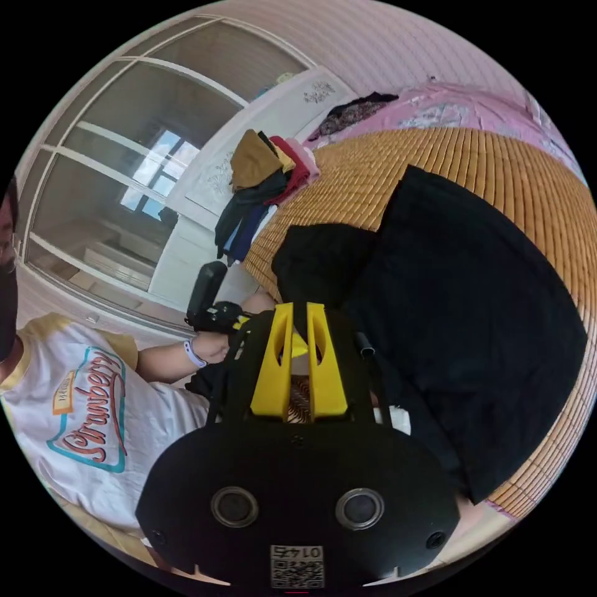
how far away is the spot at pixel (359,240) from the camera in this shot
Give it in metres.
0.388 m, roughly.
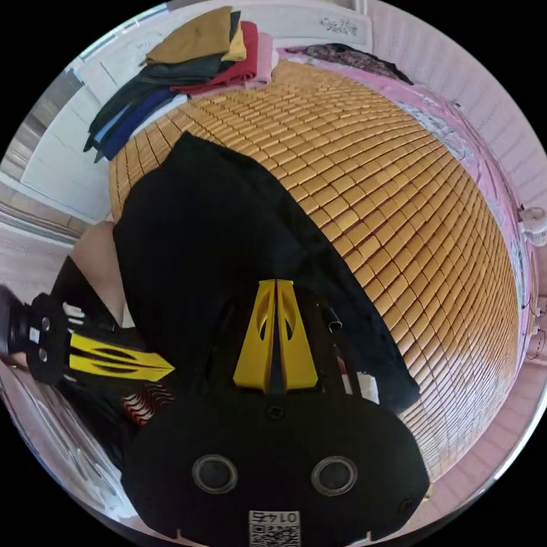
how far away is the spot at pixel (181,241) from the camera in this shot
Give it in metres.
0.227 m, roughly.
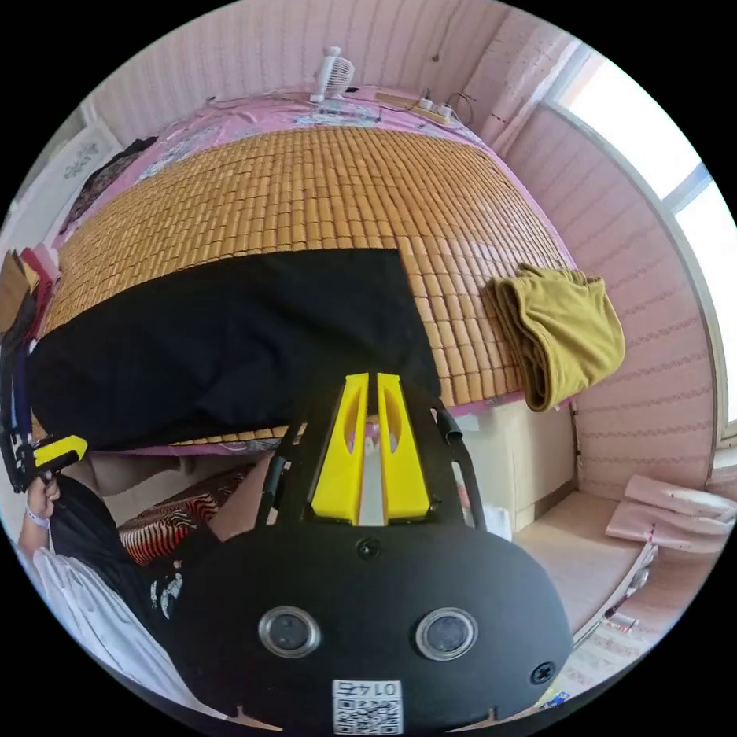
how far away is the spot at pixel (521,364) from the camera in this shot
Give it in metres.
0.363 m, roughly.
